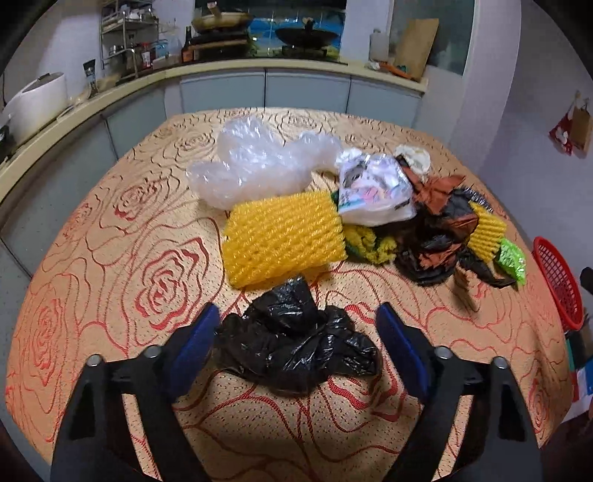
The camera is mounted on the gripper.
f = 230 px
At what distance from the camera does the brown-black bag near (437,238) appear?
Answer:
About 5.8 inches.
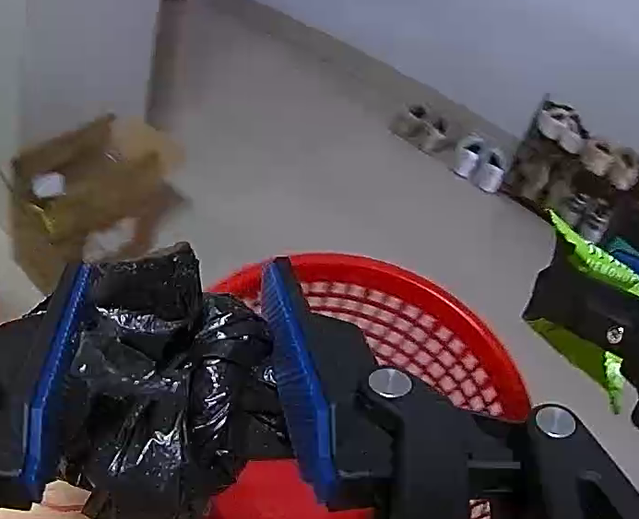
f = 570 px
At what distance from the camera does the shoe rack near (597,171) appear?
Answer:
About 60.5 inches.
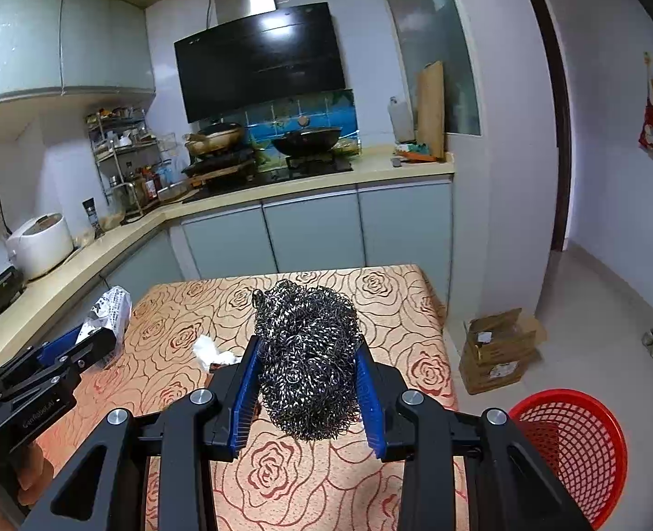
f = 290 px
At what distance from the camera does the crumpled white tissue near (208,349) appear?
Answer:
About 14.5 inches.
